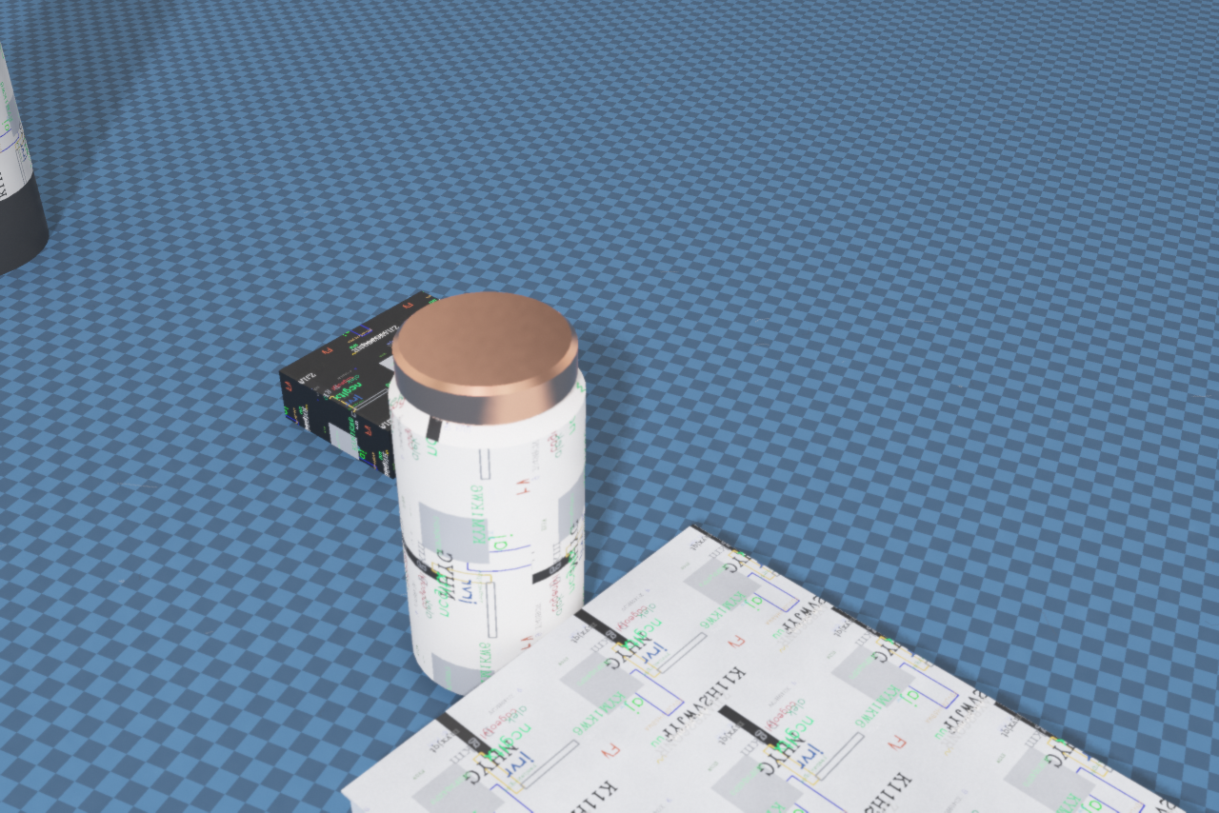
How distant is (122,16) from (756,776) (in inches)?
33.43

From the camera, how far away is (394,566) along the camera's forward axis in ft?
1.772

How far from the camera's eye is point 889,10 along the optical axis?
1071 mm

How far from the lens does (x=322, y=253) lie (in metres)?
0.742

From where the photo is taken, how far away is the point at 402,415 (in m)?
0.421

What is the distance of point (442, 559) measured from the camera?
44.2cm

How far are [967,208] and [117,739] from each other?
1.837ft

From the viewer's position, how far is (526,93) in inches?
36.41

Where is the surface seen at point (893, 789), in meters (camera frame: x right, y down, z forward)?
(0.088, 0.118, 0.414)

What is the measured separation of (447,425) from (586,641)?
99mm

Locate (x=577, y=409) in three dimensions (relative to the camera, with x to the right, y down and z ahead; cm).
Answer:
(-1.0, 0.1, 42.7)

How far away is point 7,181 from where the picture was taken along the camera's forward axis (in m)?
0.701

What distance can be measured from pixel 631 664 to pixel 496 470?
88 mm

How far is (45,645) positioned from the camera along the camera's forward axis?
50.2 centimetres

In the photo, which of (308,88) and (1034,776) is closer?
(1034,776)

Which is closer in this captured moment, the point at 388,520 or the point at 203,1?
the point at 388,520

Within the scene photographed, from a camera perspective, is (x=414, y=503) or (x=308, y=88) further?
(x=308, y=88)
